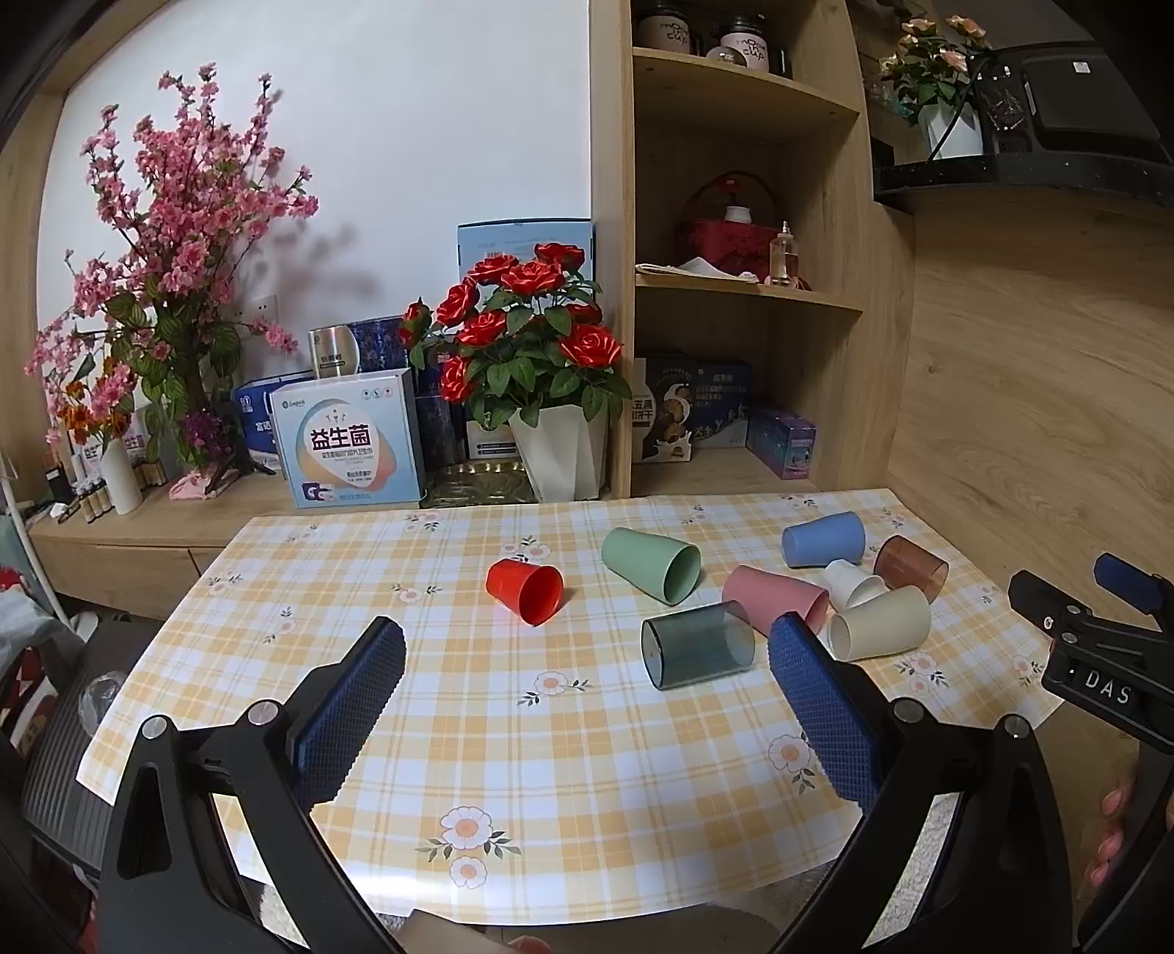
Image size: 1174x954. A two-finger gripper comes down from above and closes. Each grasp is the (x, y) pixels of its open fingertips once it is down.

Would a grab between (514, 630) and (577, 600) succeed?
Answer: No

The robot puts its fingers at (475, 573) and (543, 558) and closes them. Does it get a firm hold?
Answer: No

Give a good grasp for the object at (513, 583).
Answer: [[483, 606], [561, 590]]

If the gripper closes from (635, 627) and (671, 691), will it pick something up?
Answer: Yes

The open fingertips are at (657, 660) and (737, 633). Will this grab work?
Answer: No

